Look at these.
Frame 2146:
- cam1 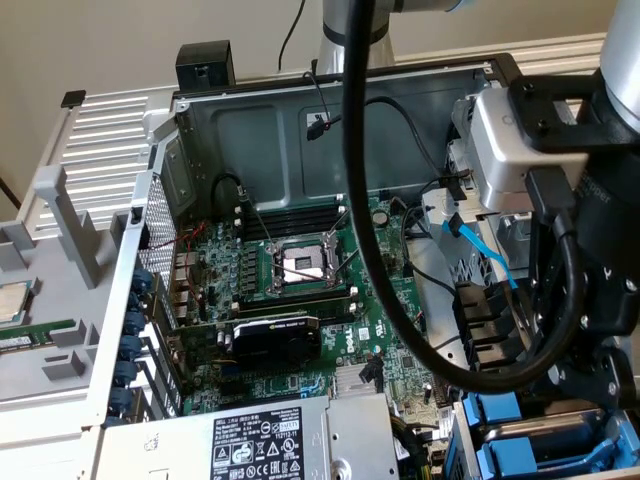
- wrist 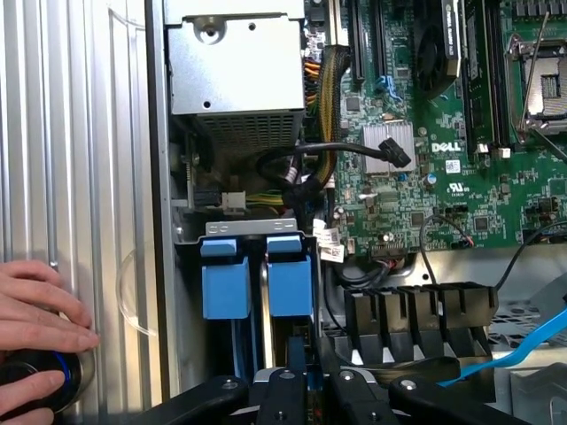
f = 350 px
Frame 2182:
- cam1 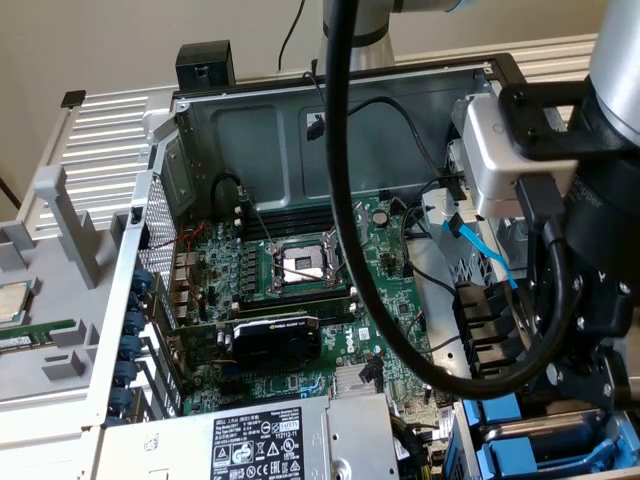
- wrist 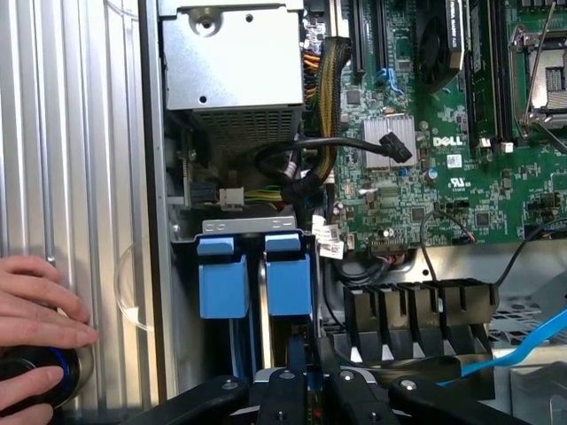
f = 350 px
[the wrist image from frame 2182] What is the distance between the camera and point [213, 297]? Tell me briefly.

Estimated at 6.6 in.

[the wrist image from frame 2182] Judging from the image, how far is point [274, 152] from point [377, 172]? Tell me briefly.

Approximately 4.5 in.

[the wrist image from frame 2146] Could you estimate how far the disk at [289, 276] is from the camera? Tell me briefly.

6.8 in, roughly.

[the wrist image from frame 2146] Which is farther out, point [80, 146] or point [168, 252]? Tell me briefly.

That would be point [80, 146].

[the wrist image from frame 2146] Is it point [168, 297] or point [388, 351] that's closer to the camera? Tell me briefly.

I'd say point [168, 297].

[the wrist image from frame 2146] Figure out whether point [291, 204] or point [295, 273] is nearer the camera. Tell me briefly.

Closer: point [295, 273]

